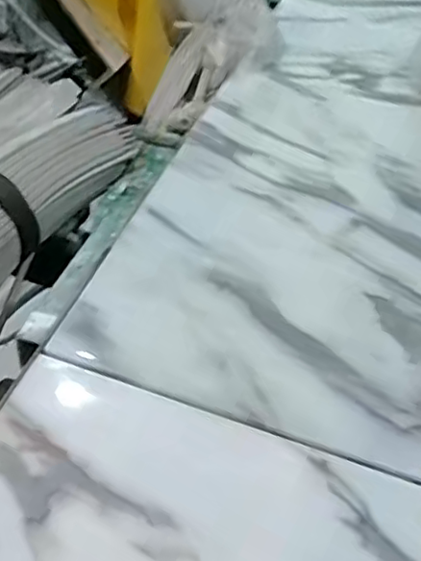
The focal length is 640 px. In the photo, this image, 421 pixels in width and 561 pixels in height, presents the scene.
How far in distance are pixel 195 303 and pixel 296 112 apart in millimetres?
598

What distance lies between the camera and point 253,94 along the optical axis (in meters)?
1.333

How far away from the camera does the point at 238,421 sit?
0.714 meters

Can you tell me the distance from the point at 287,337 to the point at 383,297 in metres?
0.167

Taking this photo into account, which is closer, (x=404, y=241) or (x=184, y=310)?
(x=184, y=310)

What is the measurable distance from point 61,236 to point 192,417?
0.561 meters

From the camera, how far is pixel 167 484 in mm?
684

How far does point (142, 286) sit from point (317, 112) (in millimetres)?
627

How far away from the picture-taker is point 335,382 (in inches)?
30.32

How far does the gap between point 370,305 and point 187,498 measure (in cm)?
37.5

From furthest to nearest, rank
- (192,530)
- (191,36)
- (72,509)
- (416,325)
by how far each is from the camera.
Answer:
(191,36) > (416,325) > (192,530) > (72,509)

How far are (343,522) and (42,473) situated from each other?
30.5cm

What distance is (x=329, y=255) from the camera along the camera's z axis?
964 millimetres

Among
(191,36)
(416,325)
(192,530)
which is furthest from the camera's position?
(191,36)

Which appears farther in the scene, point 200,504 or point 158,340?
point 158,340

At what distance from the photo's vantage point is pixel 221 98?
132.3 cm

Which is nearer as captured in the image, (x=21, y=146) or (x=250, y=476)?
(x=250, y=476)

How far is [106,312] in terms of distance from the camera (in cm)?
79.0

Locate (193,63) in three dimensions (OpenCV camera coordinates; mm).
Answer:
(-39, -443, 1365)

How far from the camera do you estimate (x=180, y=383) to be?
28.89 inches

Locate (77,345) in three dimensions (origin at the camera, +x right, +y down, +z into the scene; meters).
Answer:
(-0.158, 0.077, 0.740)

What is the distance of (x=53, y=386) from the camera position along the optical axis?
27.01 inches

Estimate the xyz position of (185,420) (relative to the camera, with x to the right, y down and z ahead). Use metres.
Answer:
(-0.028, 0.158, 0.710)
